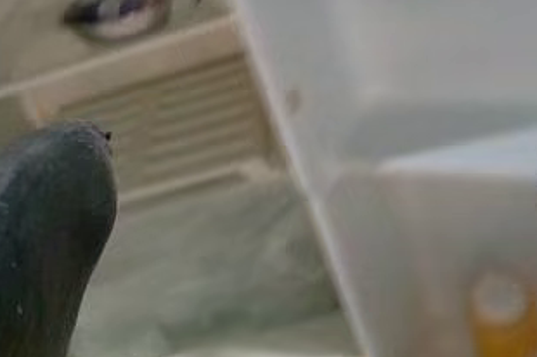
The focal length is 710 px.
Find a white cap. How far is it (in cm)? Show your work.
Position in the image: (499, 298)
Endpoints: (472, 298), (527, 298)
Span in pixels = 527 - 472 = 55 px
True span: about 4.1 cm
Distance = focal length * true span / span in pixels = 710 * 4.1 / 55 = 52.9 cm
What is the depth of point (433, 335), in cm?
57.5
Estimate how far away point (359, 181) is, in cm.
46.7
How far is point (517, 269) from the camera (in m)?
0.532
